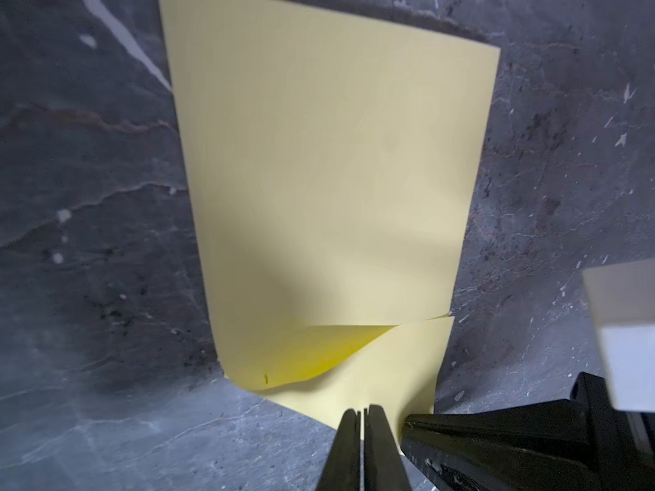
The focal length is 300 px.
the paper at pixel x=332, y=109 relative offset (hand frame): 0.8 cm left, then 8.4 cm up, then 3.6 cm forward
